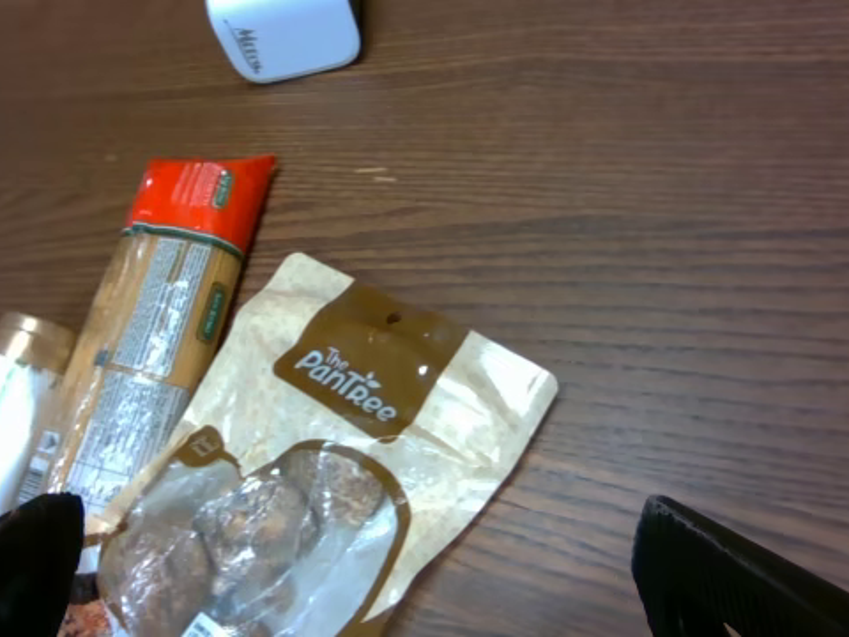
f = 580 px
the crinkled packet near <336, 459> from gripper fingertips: 15.2 centimetres
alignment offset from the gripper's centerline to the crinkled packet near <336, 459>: left 0.8 centimetres, down 8.6 centimetres
